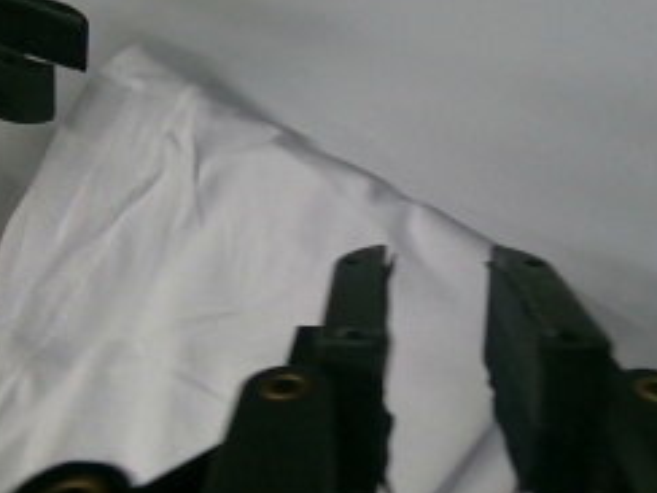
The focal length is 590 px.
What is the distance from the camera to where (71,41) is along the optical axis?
24.0 cm

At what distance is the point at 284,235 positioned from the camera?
0.208 meters

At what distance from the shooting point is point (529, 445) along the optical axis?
74mm

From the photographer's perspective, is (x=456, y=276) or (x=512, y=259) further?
(x=456, y=276)

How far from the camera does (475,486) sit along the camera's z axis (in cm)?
14.1

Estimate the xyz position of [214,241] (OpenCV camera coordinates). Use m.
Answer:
(-0.042, -0.002, 0.224)

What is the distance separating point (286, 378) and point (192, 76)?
24.5 cm

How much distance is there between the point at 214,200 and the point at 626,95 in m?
0.148

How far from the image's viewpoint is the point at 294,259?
20.0 cm

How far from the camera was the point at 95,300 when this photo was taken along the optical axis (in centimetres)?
23.3

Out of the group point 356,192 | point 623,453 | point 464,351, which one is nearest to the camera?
point 623,453

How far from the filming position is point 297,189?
214 millimetres

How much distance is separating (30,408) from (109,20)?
9.43 inches

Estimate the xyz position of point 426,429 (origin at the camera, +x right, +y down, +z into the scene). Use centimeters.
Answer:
(2.6, 4.8, 15.3)

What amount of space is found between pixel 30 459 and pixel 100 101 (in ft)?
0.444

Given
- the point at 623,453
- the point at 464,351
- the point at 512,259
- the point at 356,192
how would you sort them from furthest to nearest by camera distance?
the point at 356,192 > the point at 464,351 > the point at 512,259 > the point at 623,453

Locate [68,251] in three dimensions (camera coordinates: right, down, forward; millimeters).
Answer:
(-99, 2, 233)

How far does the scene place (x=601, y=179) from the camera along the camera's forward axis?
0.534 ft

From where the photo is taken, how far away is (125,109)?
0.235m

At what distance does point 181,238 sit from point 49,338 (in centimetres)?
6.1

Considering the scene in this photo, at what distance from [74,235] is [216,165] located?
6.3 centimetres

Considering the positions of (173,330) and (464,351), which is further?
(173,330)

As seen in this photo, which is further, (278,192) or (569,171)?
(278,192)
